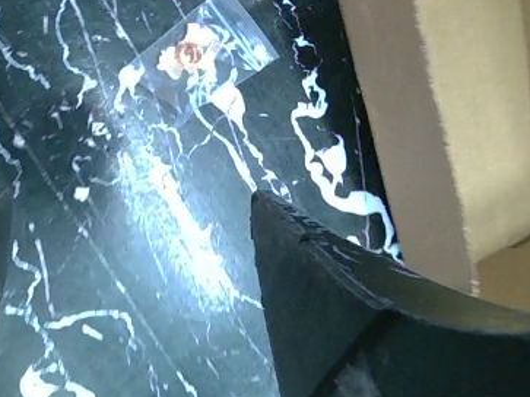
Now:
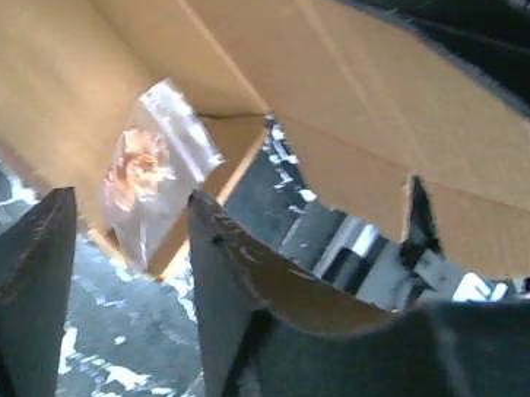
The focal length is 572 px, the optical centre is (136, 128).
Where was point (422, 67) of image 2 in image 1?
out of view
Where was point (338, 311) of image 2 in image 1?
on the gripper
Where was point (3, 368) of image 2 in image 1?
on the gripper
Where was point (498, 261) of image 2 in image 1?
out of view
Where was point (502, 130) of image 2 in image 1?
out of view
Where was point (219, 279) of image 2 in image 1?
on the gripper
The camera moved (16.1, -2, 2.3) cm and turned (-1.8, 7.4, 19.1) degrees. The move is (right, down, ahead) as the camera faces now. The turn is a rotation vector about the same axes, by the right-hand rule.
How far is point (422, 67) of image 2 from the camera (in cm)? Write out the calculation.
Match in image 1: out of view, so can't triangulate
Depth by eye ~ 14.4 cm
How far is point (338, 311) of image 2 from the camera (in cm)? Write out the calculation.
Match in image 1: it moves with the camera, so can't triangulate
Depth by eye ~ 7.0 cm
